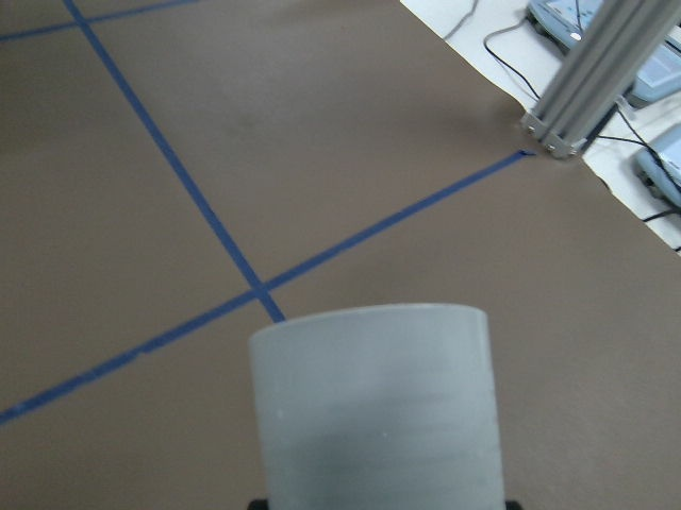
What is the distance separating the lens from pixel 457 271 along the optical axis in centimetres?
45.8

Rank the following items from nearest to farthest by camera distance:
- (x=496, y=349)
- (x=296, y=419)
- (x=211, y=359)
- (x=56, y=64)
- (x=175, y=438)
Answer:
(x=296, y=419) < (x=175, y=438) < (x=211, y=359) < (x=496, y=349) < (x=56, y=64)

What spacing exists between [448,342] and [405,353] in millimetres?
12

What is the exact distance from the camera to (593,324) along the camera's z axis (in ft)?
1.483

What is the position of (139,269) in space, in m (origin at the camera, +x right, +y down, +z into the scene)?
(-0.166, 0.013, 0.404)

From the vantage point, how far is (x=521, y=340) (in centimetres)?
43.0

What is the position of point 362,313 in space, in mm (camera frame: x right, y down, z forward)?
(5, 14, 114)

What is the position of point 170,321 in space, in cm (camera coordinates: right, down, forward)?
(-13.4, 5.3, 38.5)

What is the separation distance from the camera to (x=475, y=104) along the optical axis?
59.4 centimetres

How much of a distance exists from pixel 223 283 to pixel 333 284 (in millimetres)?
93

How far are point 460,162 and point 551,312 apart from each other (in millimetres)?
187

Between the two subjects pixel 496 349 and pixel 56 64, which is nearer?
pixel 496 349

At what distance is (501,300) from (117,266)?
13.15 inches

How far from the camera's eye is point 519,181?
1.760ft

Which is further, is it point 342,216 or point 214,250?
point 342,216

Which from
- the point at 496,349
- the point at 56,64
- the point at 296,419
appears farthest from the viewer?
the point at 56,64

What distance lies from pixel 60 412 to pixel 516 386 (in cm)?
34.5

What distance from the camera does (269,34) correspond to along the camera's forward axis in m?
0.600

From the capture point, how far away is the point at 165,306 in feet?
1.281

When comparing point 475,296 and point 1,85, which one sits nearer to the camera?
point 475,296

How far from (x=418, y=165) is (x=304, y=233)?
0.511 ft

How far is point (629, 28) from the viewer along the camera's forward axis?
1.447ft

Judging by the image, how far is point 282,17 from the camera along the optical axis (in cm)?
62.4
